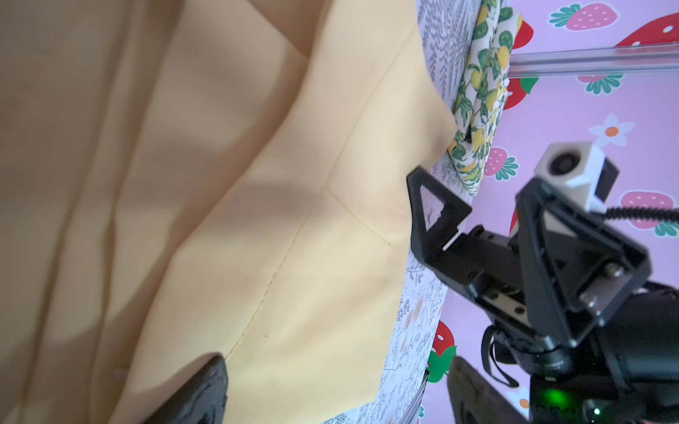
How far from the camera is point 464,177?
13.96 inches

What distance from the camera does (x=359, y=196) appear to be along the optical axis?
14.5 centimetres

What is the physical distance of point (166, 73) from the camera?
0.063 metres

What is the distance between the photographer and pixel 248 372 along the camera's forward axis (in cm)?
10.2

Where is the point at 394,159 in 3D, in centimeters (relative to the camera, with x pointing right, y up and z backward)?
(3.6, 3.1, -17.0)

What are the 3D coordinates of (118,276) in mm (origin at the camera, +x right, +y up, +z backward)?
(-55, -15, -64)

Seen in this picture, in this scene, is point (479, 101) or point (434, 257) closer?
point (434, 257)

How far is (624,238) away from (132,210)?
8.43 inches

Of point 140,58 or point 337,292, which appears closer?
point 140,58

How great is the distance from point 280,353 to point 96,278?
7.8 cm

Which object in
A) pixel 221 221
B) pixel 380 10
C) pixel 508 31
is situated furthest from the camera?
pixel 508 31

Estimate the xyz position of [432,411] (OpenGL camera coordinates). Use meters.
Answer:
(0.237, -0.476, -0.642)

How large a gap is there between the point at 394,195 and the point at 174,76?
5.67 inches

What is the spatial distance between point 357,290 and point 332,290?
2.6cm

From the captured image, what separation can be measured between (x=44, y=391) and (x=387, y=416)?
436 millimetres

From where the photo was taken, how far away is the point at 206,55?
0.068m

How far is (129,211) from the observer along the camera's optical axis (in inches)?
2.48

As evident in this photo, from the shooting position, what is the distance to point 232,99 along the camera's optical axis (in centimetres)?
7.7

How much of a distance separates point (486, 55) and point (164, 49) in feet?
1.031

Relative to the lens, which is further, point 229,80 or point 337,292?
point 337,292

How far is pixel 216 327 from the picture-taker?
8.5 centimetres

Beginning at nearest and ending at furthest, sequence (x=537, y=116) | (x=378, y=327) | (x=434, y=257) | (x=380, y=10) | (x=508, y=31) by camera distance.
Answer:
(x=380, y=10), (x=378, y=327), (x=434, y=257), (x=508, y=31), (x=537, y=116)

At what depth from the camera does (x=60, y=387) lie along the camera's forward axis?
0.198 ft
